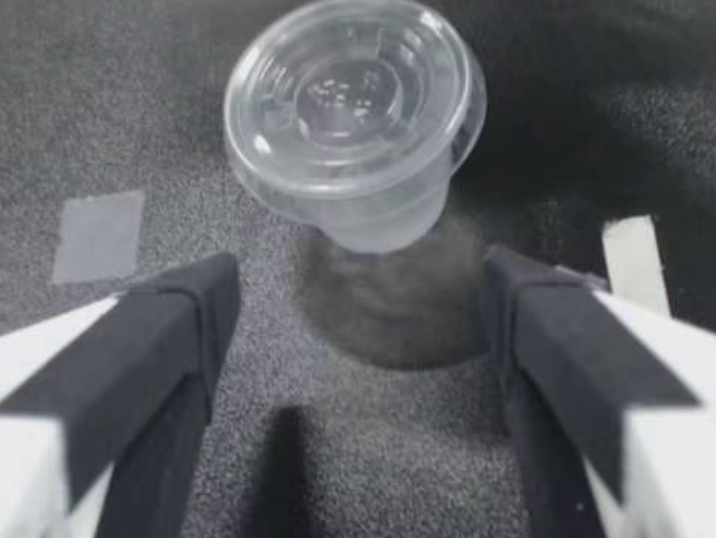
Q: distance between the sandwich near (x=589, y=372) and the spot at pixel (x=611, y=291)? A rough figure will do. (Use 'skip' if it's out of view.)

skip

From the camera's viewpoint, is the spot at pixel (x=70, y=349) closer in than the spot at pixel (x=637, y=216)?

Yep.

How much distance separates the camera from the cup near (x=351, y=110)? A rough figure will do. (Use 'skip' if it's out of view.)

Its depth is about 16 centimetres.

please estimate depth for the spot at pixel (x=364, y=448)
A rough figure will do.

About 17 centimetres from the camera.

